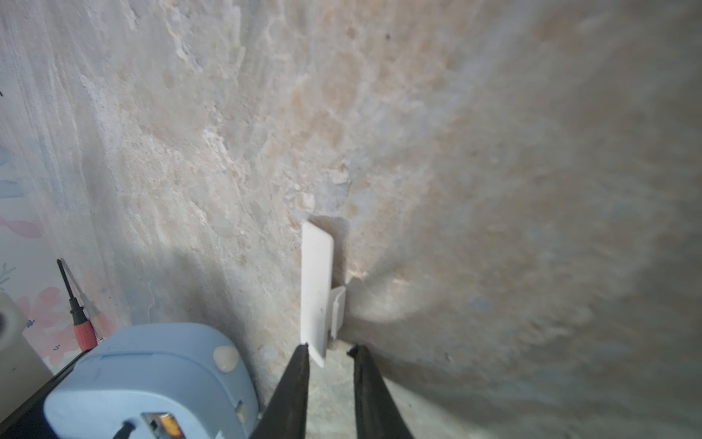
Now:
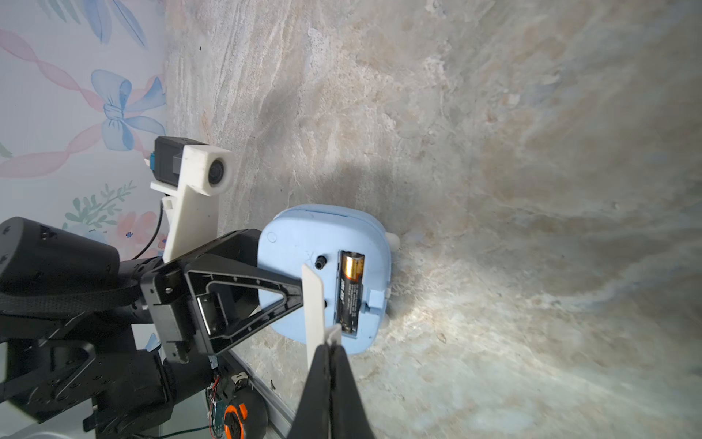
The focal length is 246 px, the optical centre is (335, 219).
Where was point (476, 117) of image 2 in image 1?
[279, 220]
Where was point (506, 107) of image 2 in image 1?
[304, 210]
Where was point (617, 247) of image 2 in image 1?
[460, 405]
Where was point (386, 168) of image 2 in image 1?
[218, 270]
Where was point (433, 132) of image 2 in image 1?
[244, 233]
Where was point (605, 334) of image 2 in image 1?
out of view
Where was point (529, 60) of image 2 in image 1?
[310, 144]
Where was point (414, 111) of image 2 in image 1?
[217, 202]
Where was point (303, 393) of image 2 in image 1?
on the gripper
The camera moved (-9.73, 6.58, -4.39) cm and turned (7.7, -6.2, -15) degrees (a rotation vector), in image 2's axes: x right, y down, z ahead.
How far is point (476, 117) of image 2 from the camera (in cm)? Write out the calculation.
Match in image 1: (279, 220)
Lens distortion: small
Corrected for the turn = (279, 220) rotated by (-7.7, 6.2, 15) degrees = (303, 242)
Parallax in x = 303 − 476 = -173 px
Pixels from centre = 303 − 335 = -32 px
Depth = (focal length × move right − pixels from centre × move ahead) ÷ parallax = (246 × (-9.73) − (-32) × (-4.39)) ÷ (-173) = (-2393.58 − 140.48) ÷ (-173) = -2534.06 ÷ (-173) = 14.6 cm
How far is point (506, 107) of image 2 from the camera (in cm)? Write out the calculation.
Match in image 1: (304, 210)
Lens distortion: small
Corrected for the turn = (304, 210) rotated by (-7.7, 6.2, 15) degrees = (330, 239)
Parallax in x = 330 − 506 = -176 px
Pixels from centre = 330 − 335 = -5 px
Depth = (focal length × move right − pixels from centre × move ahead) ÷ parallax = (246 × (-9.73) − (-5) × (-4.39)) ÷ (-176) = (-2393.58 − 21.95) ÷ (-176) = -2415.53 ÷ (-176) = 13.7 cm
